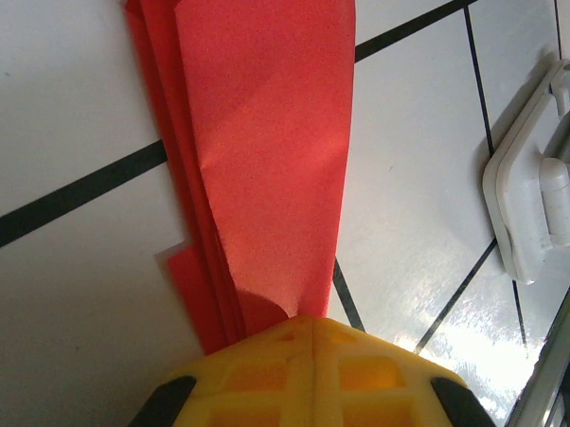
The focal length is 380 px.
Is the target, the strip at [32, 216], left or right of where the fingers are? Left
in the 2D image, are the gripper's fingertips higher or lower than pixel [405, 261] Lower
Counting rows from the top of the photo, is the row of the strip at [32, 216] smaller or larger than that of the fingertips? Smaller
